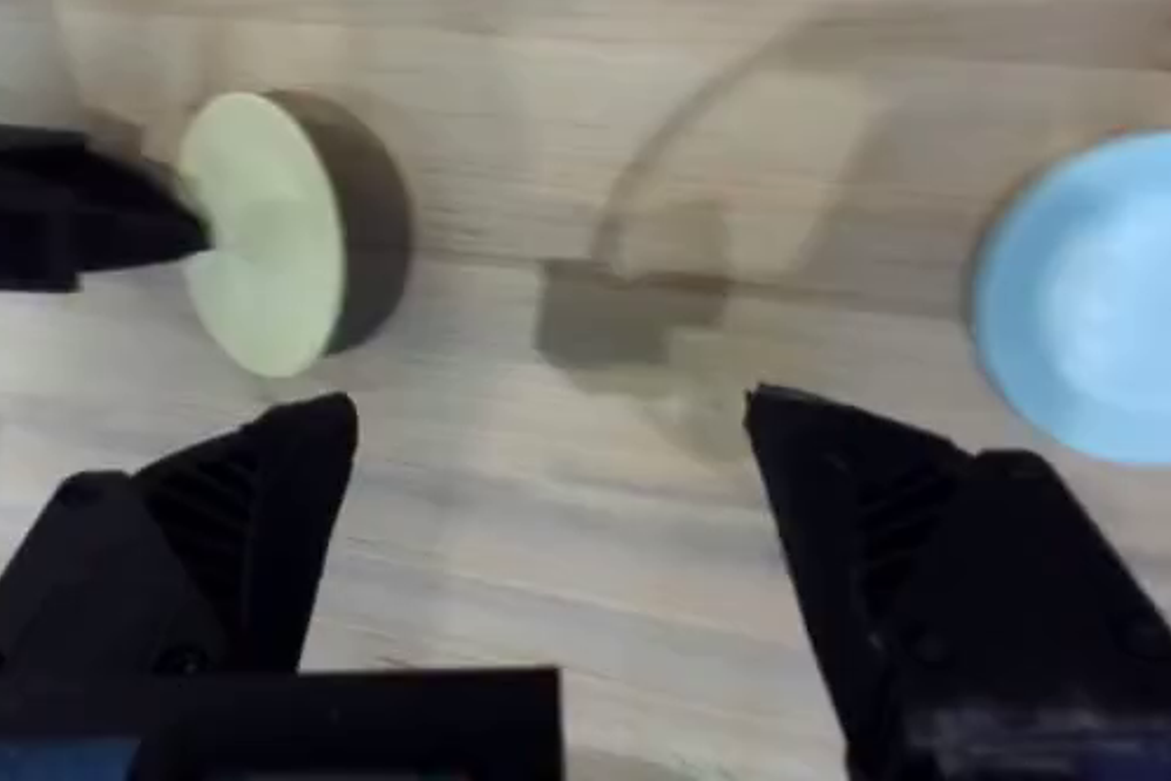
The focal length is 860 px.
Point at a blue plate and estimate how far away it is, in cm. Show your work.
Location: (1144, 289)
Opposite edges: (1126, 137), (1126, 463)
Apparent size = 463 − 137 = 326 px
Actual size ≈ 11.4 cm
Depth = focal length × actual size ÷ apparent size = 860 × 11.4 ÷ 326 = 30.1 cm
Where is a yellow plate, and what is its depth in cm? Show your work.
Location: (266, 233)
Opposite edges: (256, 95), (269, 376)
Apparent size = √((269 − 256)² + (376 − 95)²) = 281 px
Actual size ≈ 11.4 cm
Depth = focal length × actual size ÷ apparent size = 860 × 11.4 ÷ 281 = 34.9 cm
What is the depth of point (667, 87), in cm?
32.2
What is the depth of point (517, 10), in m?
0.328
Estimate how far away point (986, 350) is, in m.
0.311
